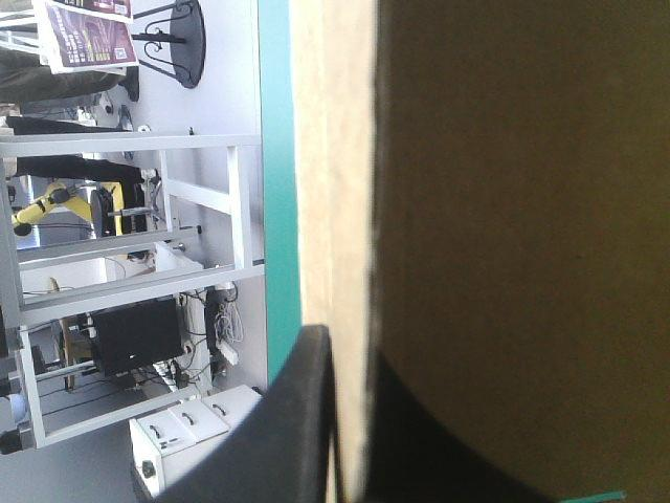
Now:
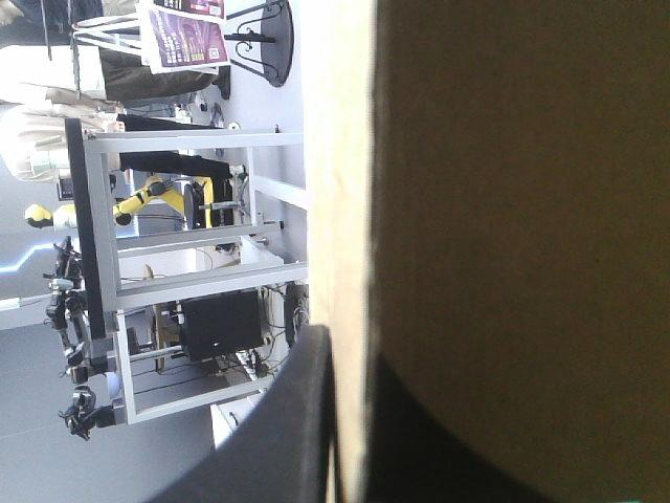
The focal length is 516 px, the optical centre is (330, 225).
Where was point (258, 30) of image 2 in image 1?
[167, 31]
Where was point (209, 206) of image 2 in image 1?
[119, 213]
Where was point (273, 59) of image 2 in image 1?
[184, 60]
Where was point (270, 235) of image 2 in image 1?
[187, 240]
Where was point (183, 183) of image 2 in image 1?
[89, 189]
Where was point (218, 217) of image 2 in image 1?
[129, 224]
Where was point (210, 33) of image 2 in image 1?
[116, 32]
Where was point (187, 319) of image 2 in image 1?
[99, 332]
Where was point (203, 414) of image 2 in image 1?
[120, 430]
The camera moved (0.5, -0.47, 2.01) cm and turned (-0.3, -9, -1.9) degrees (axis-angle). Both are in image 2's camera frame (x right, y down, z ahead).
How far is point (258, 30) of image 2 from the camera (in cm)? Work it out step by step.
Same point in image 1: (167, 31)
Lens distortion: small
Corrected for the turn = (167, 31) rotated by (0.3, 9, 1.9) degrees = (259, 31)
Parallax in x = 259 - 258 = 1 px, too small to triangulate
Depth by eye ~ 276.4 cm
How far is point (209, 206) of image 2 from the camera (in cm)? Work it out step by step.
Same point in image 1: (119, 213)
Lens distortion: small
Corrected for the turn = (119, 213) rotated by (0.3, 9, 1.9) degrees = (209, 206)
Parallax in x = 209 - 209 = 0 px, too small to triangulate
Depth by eye ~ 323.6 cm
